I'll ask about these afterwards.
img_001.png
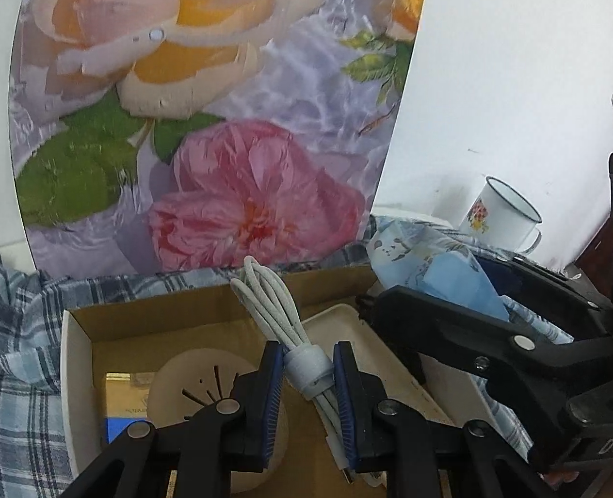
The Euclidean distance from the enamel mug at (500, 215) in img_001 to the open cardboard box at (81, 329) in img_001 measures 18 in.
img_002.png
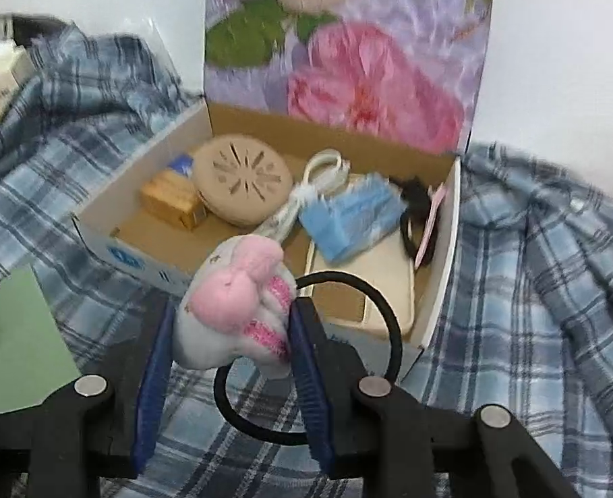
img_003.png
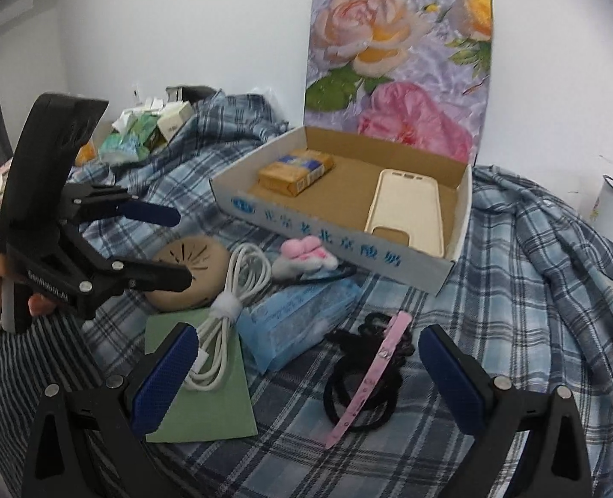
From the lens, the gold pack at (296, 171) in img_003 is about 11 in away.
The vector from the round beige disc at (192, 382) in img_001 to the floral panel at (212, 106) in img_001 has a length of 6 in.
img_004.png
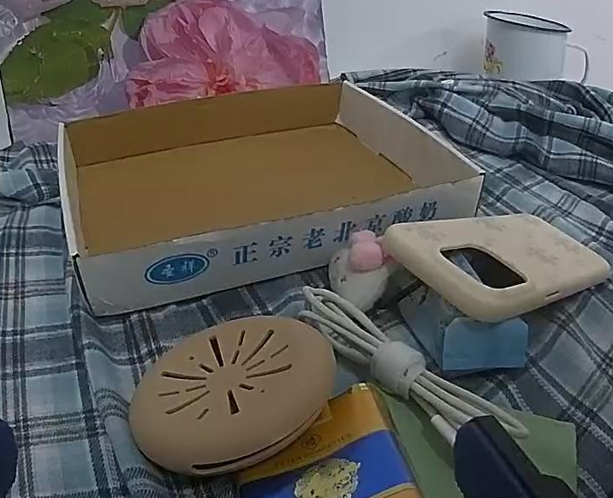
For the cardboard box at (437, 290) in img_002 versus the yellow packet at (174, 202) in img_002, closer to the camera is the cardboard box.
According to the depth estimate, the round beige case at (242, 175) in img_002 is 12 in from the camera.
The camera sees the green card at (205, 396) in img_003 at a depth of 5 in.
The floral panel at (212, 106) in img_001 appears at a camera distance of 7 in.
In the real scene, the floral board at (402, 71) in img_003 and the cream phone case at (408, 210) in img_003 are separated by 8 in, point to point.
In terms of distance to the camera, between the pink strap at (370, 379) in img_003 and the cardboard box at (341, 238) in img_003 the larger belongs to the cardboard box.
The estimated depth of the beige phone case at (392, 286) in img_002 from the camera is 11 in.
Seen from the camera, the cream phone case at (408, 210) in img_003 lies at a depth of 10 in.
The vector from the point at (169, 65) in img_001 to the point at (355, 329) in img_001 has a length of 9 in.
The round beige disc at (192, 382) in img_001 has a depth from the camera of 5 in.
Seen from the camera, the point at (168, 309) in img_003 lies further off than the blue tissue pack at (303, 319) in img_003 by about 1 in.
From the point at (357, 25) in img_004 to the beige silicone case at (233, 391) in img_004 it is 19 in.
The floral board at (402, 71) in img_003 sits 11 in from the camera.
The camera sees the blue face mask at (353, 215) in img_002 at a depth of 10 in.
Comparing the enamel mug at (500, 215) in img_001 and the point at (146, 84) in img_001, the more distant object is the enamel mug at (500, 215) in img_001.
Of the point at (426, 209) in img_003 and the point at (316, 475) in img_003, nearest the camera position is the point at (316, 475) in img_003.
